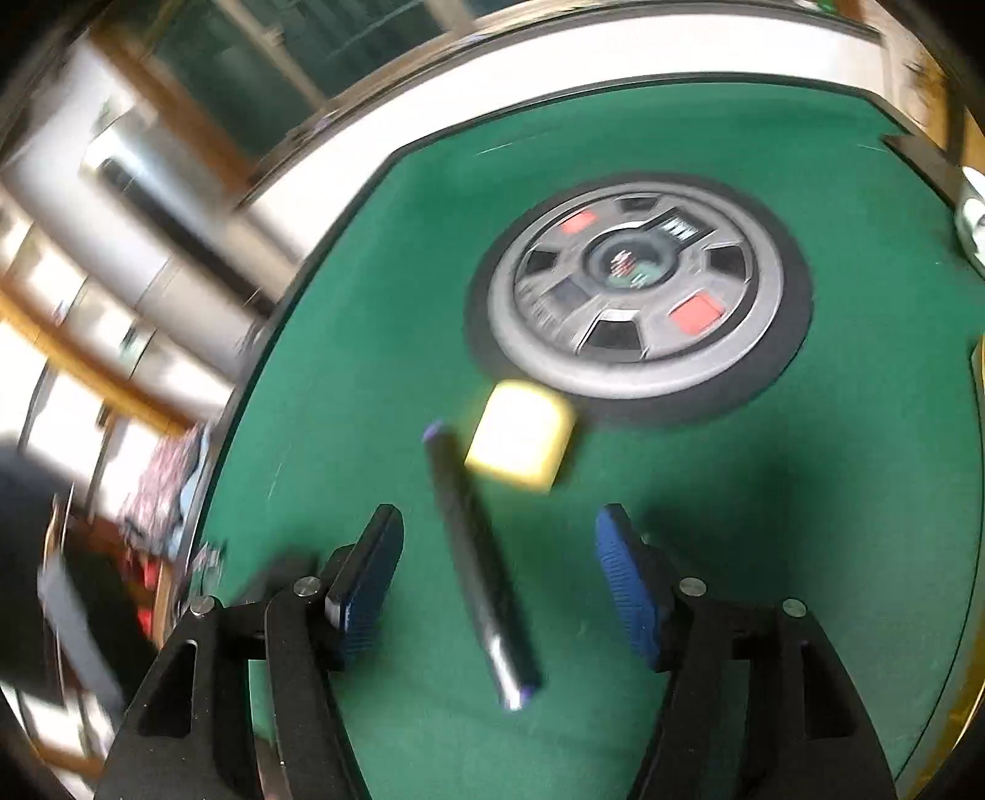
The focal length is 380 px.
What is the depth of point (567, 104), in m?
0.345
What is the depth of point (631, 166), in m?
0.232
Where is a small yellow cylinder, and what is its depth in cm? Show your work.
Location: (522, 439)
Edge pixels: (480, 418), (565, 453)
Span in the image = √((565 − 480)² + (453 − 418)²) = 92 px
True span ≈ 3.6 cm
Depth = focal length × true span / span in the image = 380 × 3.6 / 92 = 14.9 cm
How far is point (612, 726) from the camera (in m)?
0.099
